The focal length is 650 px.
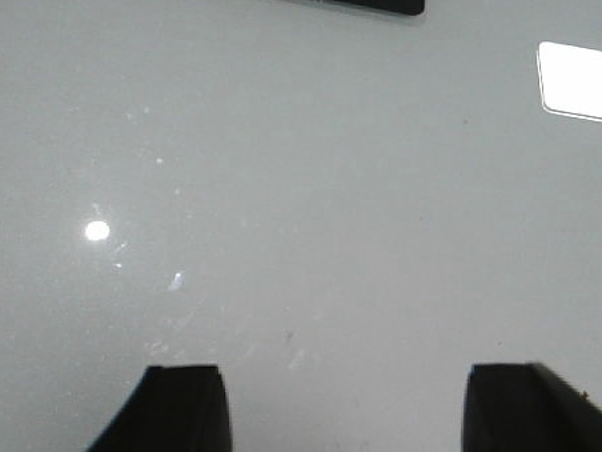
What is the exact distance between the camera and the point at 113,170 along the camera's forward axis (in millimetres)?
366

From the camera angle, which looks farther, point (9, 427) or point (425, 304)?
point (425, 304)

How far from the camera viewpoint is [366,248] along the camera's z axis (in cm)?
35.6

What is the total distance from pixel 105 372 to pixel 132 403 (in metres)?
0.22

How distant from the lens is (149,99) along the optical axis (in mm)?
396

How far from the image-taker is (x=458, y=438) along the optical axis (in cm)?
30.4

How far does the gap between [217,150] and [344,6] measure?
6.19 inches

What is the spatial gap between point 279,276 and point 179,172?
0.277ft

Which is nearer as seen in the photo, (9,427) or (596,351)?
(9,427)

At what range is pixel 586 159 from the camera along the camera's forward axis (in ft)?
1.34

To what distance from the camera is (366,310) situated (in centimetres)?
33.5

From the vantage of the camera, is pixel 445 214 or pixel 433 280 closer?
pixel 433 280

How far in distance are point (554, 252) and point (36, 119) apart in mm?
302

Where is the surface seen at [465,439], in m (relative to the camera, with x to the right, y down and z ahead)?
(0.028, 0.036, 0.110)

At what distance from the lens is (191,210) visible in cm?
35.7

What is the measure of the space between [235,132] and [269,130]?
2.1 centimetres

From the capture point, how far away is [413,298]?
0.34 m

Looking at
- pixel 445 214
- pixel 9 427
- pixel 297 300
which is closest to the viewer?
pixel 9 427

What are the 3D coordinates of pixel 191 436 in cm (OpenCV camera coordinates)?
(-1.5, 2.9, 9.1)

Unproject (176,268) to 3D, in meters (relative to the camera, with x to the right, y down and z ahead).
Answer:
(-0.063, 0.022, 0.337)

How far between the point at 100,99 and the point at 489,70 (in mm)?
252

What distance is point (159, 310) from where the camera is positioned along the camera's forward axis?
0.32 m

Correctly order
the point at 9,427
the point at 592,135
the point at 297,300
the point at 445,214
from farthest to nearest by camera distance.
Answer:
1. the point at 592,135
2. the point at 445,214
3. the point at 297,300
4. the point at 9,427
